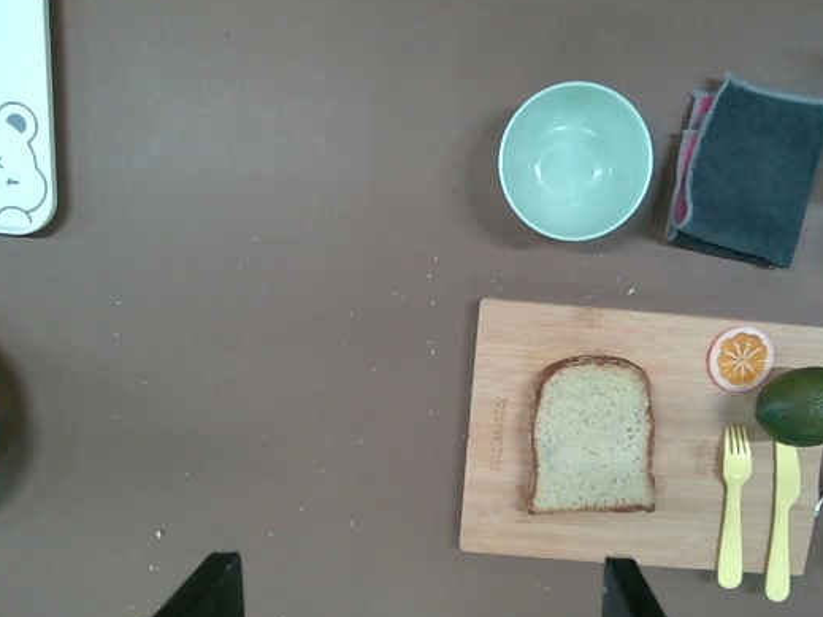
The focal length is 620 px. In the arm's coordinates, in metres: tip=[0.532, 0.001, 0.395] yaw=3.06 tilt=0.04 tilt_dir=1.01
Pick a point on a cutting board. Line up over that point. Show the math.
Cutting board: at (522, 337)
Where the gripper would land: (460, 348)
Offset right in the image ≈ 0.055 m
Offset up in the image ≈ 0.012 m
Image right, in the arm's axes = (cos(yaw), sin(yaw)) = (cos(3.06), sin(3.06)) = (-0.997, 0.082)
Image up, in the arm's axes = (-sin(yaw), cos(yaw)) = (-0.082, -0.997)
Move = offset right × image right + offset up × image up = 0.055 × (-0.997, 0.082) + 0.012 × (-0.082, -0.997) = (-0.056, -0.007) m
Goal = tip + move = (0.532, 0.001) + (-0.056, -0.007) = (0.476, -0.006) m
Distance to move = √((-0.056)² + (-0.007)²) = 0.056 m
Lined up before moving (within 0.02 m)? 0.056 ≥ 0.02, so no
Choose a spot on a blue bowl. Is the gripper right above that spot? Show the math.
Blue bowl: at (576, 146)
Where the gripper would land: (460, 348)
Offset right in the image ≈ 0.099 m
Offset up in the image ≈ 0.173 m
Image right, in the arm's axes = (cos(yaw), sin(yaw)) = (cos(3.06), sin(3.06)) = (-0.997, 0.082)
Image up, in the arm's axes = (-sin(yaw), cos(yaw)) = (-0.082, -0.997)
Move = offset right × image right + offset up × image up = 0.099 × (-0.997, 0.082) + 0.173 × (-0.082, -0.997) = (-0.113, -0.164) m
Goal = tip + move = (0.532, 0.001) + (-0.113, -0.164) = (0.419, -0.163) m
Distance to move = √((-0.113)² + (-0.164)²) = 0.199 m
Lined up (within 0.02 m)? 0.199 ≥ 0.02, so no
